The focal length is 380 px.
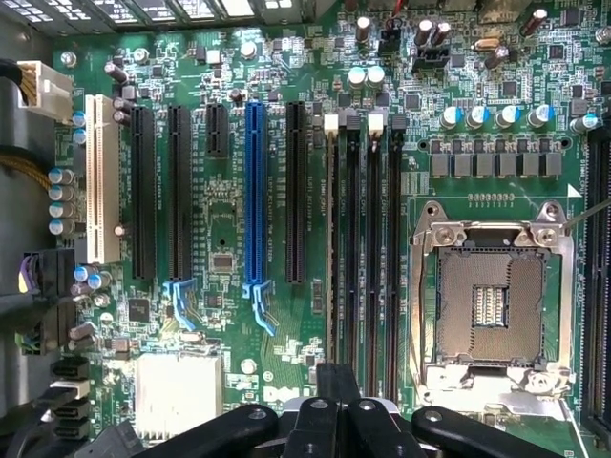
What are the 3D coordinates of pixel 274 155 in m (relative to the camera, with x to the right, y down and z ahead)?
(-0.016, -0.041, 0.195)

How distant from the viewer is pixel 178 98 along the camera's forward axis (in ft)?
0.66

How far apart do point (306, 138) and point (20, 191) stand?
15.1 cm

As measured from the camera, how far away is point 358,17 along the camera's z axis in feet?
0.62

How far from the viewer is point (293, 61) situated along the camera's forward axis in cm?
19.3

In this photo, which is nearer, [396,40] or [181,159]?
[396,40]

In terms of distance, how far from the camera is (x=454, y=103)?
7.26 inches

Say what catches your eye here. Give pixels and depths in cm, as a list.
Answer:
- ram [331,248]: 17.2 cm
- CPU socket [492,305]: 18.5 cm

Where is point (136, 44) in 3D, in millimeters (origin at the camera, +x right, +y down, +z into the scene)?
(-91, -102, 201)

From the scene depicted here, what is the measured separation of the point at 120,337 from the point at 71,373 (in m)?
0.03

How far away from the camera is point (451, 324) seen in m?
0.19

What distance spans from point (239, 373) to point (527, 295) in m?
0.15

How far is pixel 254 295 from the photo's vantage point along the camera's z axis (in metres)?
0.18

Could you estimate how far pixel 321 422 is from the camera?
3.51 inches

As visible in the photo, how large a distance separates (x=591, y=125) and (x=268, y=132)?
0.15 m

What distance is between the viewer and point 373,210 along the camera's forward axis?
188 millimetres
